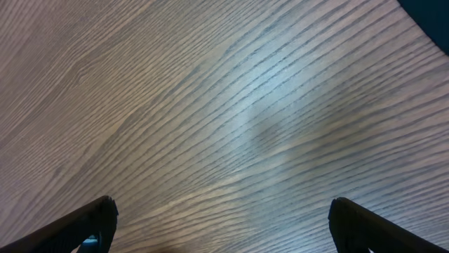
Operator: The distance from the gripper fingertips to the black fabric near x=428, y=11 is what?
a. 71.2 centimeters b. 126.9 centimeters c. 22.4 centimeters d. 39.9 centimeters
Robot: c
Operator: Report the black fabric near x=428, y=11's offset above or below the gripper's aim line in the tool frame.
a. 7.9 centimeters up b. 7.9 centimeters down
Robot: a
